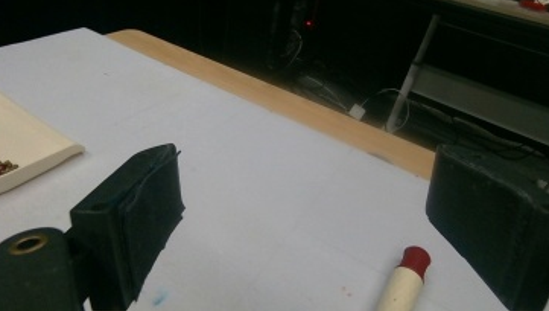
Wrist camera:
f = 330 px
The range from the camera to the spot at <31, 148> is 33.4 centimetres.
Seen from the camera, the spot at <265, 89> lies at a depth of 53.4 centimetres.
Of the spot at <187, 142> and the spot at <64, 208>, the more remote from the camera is the spot at <187, 142>.
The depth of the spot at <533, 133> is 140.8 centimetres.
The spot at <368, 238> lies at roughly 30.0 centimetres from the camera.
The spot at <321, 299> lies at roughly 25.0 centimetres from the camera.
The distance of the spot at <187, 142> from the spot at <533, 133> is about 159.9 centimetres.
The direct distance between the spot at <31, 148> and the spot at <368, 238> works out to 34.3 centimetres.
